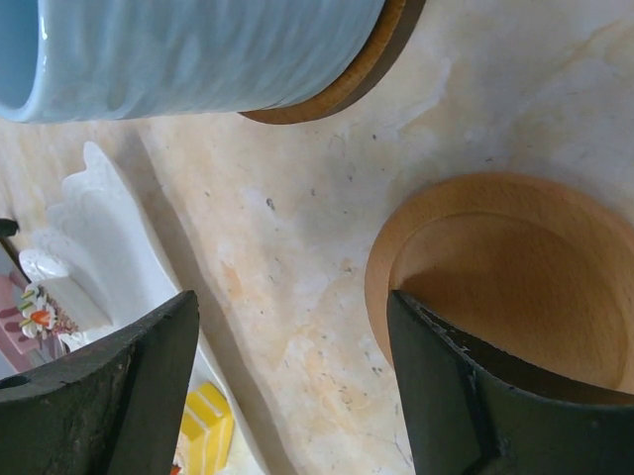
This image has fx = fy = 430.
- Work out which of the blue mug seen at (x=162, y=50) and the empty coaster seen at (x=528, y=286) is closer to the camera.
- The blue mug
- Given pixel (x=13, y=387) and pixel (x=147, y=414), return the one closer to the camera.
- Pixel (x=13, y=387)
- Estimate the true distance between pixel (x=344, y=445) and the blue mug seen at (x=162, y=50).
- Around 0.189 m
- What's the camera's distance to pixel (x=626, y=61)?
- Around 0.099 m
